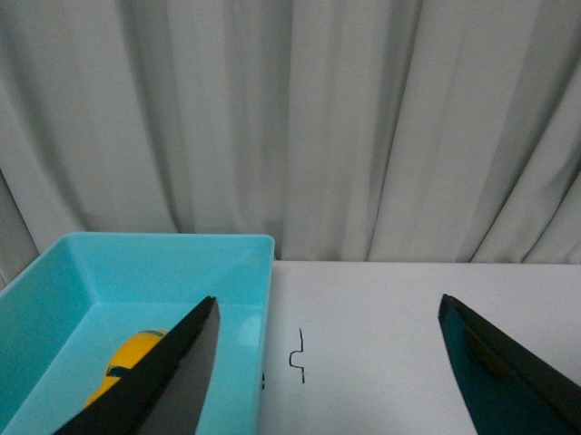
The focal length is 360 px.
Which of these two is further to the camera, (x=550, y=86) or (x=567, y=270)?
(x=567, y=270)

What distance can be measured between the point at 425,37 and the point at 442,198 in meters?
0.20

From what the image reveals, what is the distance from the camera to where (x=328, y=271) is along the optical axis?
1.700ft

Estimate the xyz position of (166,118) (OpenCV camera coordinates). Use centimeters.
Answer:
(-14.8, -12.6, 43.3)

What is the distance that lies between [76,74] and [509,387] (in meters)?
0.47

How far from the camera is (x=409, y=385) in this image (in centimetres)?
36.6

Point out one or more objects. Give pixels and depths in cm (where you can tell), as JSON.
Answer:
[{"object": "yellow beetle toy", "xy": [128, 356], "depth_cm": 33.9}, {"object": "turquoise bin", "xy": [164, 276]}]

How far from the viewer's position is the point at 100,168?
0.46m

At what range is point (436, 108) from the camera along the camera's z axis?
0.39 meters

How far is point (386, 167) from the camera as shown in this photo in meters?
0.46

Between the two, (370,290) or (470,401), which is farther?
(370,290)

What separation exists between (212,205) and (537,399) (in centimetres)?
44.2

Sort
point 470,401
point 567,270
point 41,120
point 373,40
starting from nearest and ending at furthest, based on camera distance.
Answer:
1. point 470,401
2. point 373,40
3. point 41,120
4. point 567,270

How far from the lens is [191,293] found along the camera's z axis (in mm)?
448

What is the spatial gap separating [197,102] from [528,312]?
1.576 ft

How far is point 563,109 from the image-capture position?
0.40 m

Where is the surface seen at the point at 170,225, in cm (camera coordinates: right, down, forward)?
(-16.6, 0.3, 50.0)

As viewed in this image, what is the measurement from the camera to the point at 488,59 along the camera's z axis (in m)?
0.37
